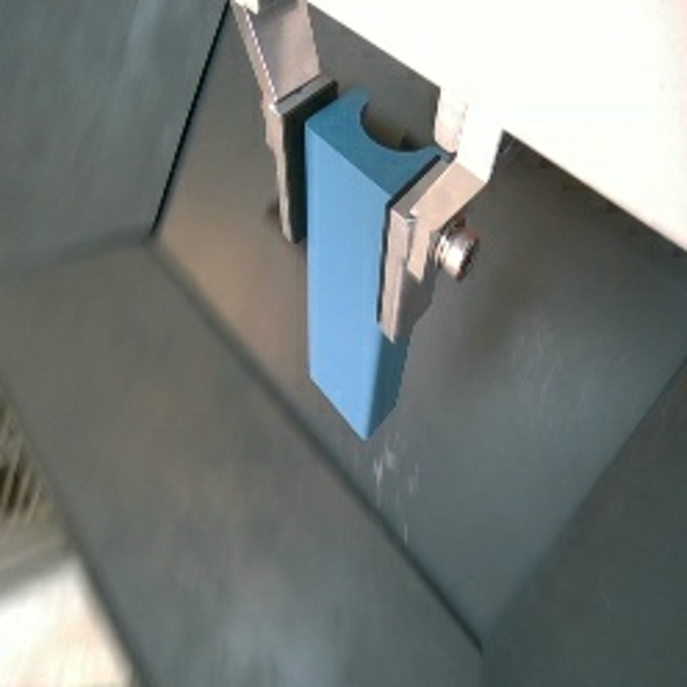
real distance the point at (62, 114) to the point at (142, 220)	117 millimeters
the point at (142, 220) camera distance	529 millimeters
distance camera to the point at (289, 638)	350 millimeters
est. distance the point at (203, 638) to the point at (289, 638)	71 millimeters
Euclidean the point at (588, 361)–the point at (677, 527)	96 millimeters
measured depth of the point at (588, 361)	318 millimeters
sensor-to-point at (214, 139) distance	487 millimeters
